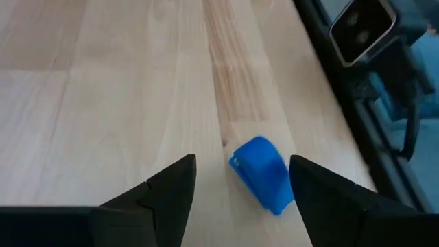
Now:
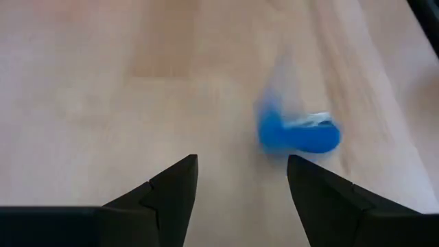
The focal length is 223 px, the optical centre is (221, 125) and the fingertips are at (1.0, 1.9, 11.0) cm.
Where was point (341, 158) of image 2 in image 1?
[222, 136]
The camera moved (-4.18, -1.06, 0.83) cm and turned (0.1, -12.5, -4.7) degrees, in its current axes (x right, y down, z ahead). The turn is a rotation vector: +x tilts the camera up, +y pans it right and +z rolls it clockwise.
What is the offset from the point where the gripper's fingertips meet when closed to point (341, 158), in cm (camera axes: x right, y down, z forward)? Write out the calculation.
Same point in image 1: (222, 136)
Lens distortion: small
Without the rotation = (222, 136) rotated by (-0.1, 12.5, 4.7) degrees = (270, 139)
Disparity in x = 270 - 341 = -71 px
Pixels from centre = 270 - 221 = 49 px
Depth = (focal length * move right - pixels from centre * move ahead) / disparity = (223 * (-4.18) - 49 * 0.83) / (-71) = (-932.14 - 40.67) / (-71) = -972.81 / (-71) = 13.7 cm
Right of the camera = (x - centre x) * depth / focal length = (341 - 221) * 13.7 / 223 = 7.4 cm
Down from the camera = (y - centre y) * depth / focal length = (158 - 125) * 13.7 / 223 = 2.0 cm
Offset = (right, down, depth) - fingertips = (7.4, 2.0, 13.7) - (1.0, 1.9, 11.0) = (6.4, 0.1, 2.7) cm
Would closing now pinch that exact spot? no
